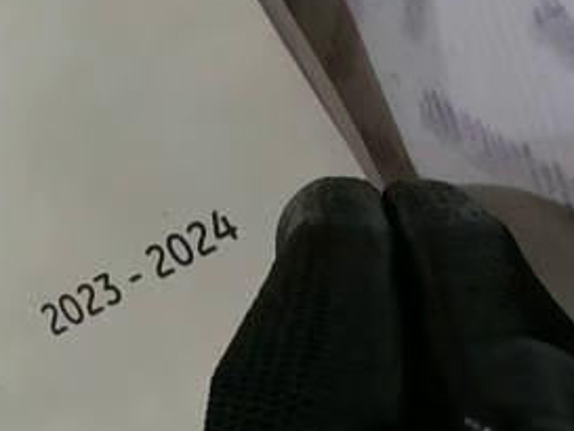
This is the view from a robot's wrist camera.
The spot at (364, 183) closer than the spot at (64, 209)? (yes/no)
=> Yes.
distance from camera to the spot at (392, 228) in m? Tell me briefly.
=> About 0.096m from the camera.
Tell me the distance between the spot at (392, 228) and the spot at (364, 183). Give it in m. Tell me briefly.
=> roughly 0.009m
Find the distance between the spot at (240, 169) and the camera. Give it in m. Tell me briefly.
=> I'd estimate 0.110m.
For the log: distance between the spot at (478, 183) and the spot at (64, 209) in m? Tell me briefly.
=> Best guess: 0.059m.
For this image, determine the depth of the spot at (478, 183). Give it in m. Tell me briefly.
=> 0.104m from the camera.
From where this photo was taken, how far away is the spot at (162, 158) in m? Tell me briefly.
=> It's roughly 0.114m from the lens.
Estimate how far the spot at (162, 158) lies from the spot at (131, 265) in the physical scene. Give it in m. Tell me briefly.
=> ~0.016m
